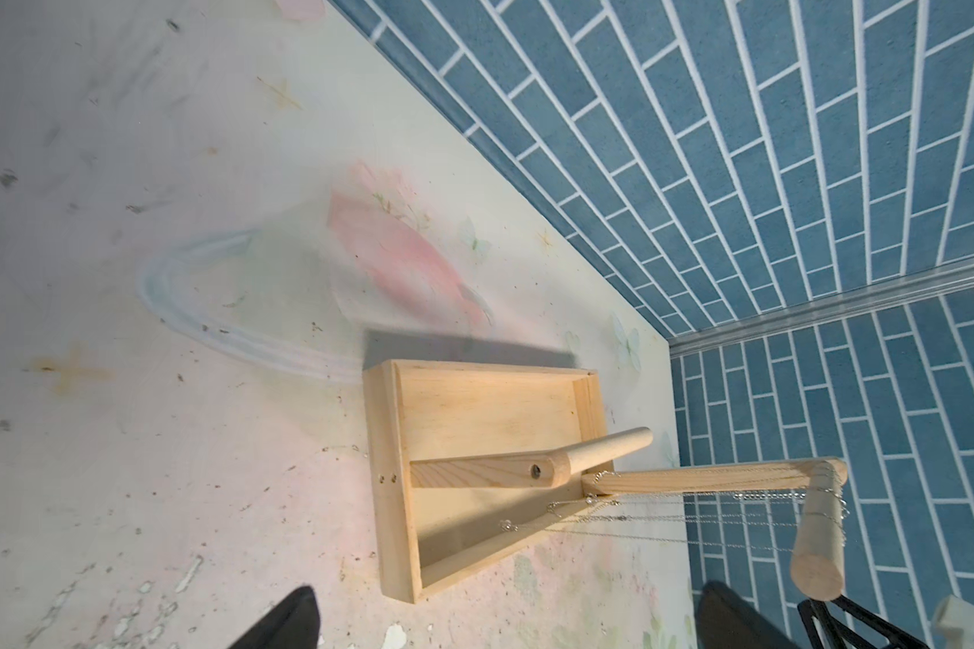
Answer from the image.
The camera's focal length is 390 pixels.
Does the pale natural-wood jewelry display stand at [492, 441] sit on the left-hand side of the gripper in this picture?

yes

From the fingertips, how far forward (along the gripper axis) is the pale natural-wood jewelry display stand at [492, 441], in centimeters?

24.3 cm

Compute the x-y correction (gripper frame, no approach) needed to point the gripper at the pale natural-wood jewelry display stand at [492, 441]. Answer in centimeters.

1.6 cm left; 14.1 cm down

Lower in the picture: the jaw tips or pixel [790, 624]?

pixel [790, 624]

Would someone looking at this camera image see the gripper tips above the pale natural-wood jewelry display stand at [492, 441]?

no

